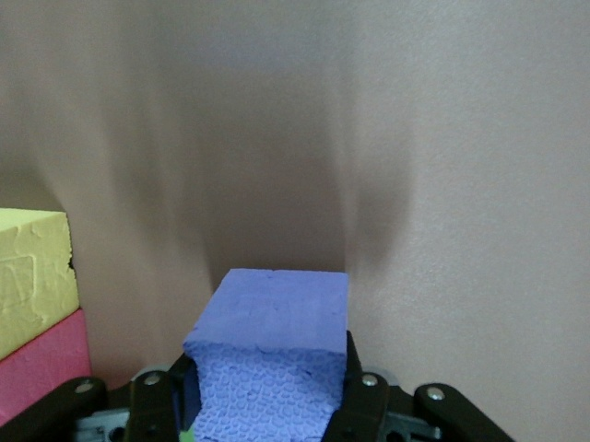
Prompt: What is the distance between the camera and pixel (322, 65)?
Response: about 15.6 centimeters

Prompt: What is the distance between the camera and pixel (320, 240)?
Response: about 17.6 centimeters

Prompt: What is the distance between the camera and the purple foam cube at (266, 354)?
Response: about 12.2 centimeters

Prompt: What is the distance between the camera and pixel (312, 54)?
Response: about 15.6 centimeters

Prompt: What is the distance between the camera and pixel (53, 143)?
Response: about 18.3 centimeters

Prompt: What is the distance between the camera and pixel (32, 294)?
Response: about 17.5 centimeters

